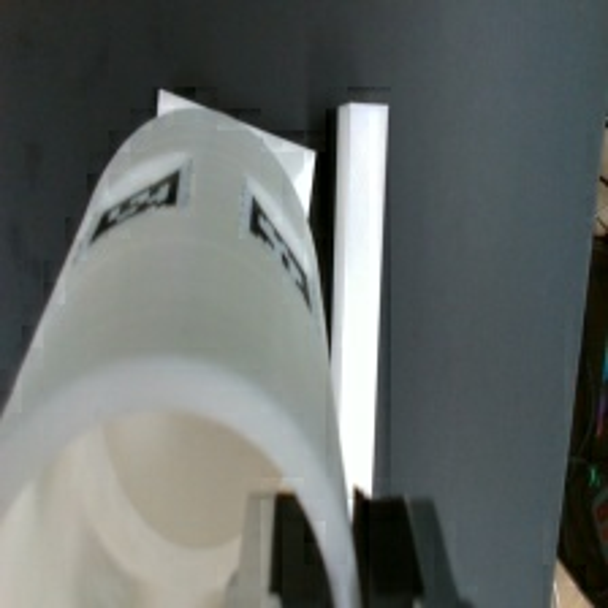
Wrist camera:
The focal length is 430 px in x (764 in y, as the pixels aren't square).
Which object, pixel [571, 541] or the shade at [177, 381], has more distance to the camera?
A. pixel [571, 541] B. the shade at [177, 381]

A.

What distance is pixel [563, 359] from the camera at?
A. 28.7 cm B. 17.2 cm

A.

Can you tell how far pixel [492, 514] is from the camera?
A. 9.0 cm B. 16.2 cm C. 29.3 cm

C.

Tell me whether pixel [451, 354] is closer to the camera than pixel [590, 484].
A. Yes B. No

A.

